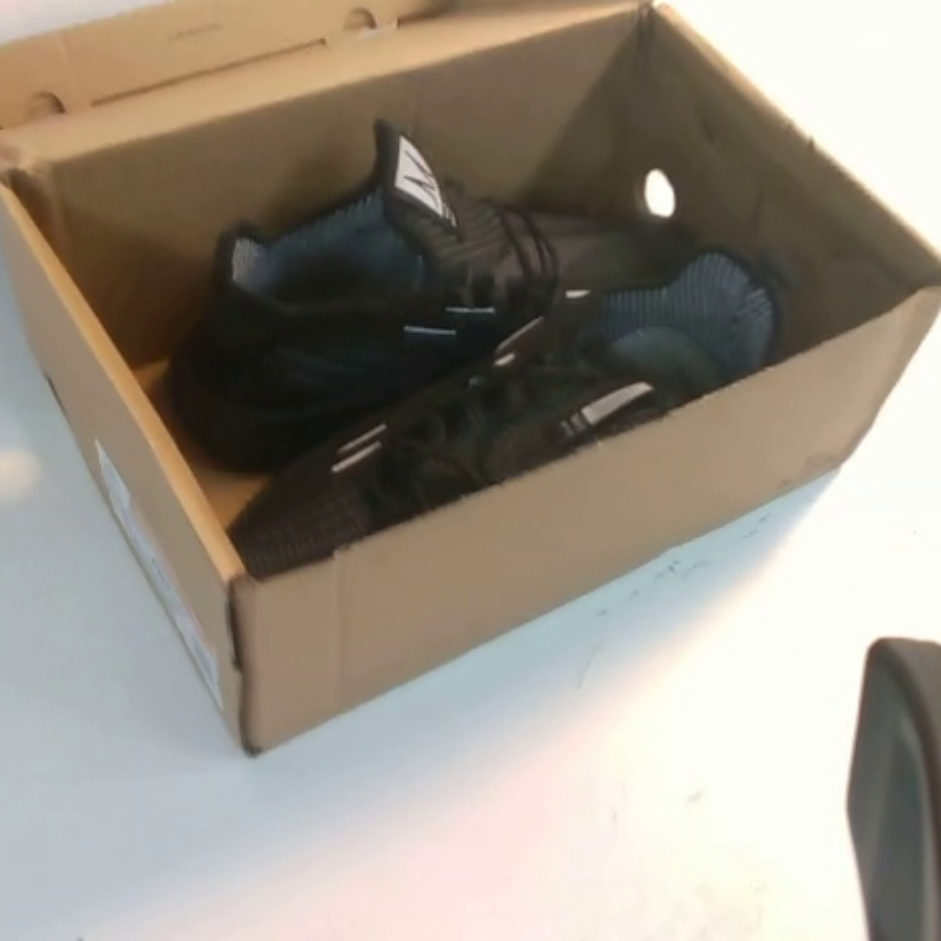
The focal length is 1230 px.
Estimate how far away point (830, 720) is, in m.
0.519
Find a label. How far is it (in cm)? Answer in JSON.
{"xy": [147, 550], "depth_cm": 48.8}
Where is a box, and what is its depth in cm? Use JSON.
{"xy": [138, 130], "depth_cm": 49.7}
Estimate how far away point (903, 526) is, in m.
0.586
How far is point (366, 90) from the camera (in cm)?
53.8
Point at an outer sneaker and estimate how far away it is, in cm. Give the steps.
Position in the image: (597, 368)
Edges: (243, 511), (764, 290)
Apparent size = sqrt((764 - 243)^2 + (511 - 290)^2) = 566 px
Physical size: about 22.8 cm
Distance from the camera = focal length * physical size / apparent size = 1230 * 22.8 / 566 = 49.5 cm
